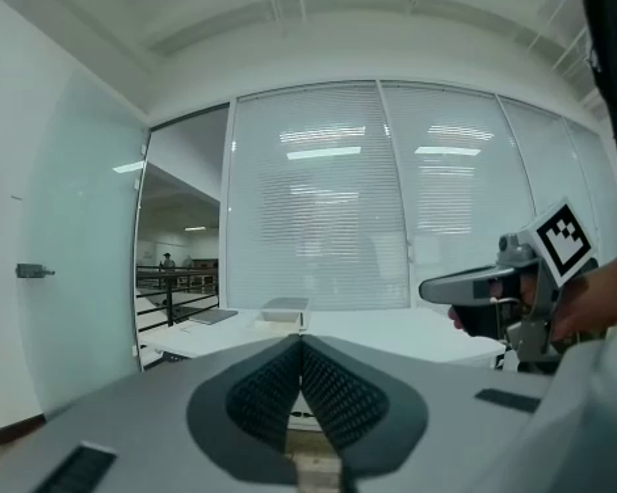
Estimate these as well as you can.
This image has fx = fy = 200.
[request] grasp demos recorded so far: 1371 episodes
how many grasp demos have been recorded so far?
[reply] 1371 episodes have been recorded so far.
[request] what is distance of the surface at column 288, row 286 to the camera
[reply] 109.9 cm.
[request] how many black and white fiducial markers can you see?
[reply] There is one marker visible.
[request] From this vantage point, how far off is the surface at column 138, row 129?
[reply] 118.4 cm.
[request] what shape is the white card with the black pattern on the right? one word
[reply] Square
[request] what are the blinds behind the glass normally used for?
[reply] They're used to block light and give privacy.
[request] Estimate how far from the lens the surface at column 380, row 241 is.
[reply] 105.6 cm.
[request] What depth does the camera see the spot near column 285, row 310 at?
[reply] 77.3 cm.
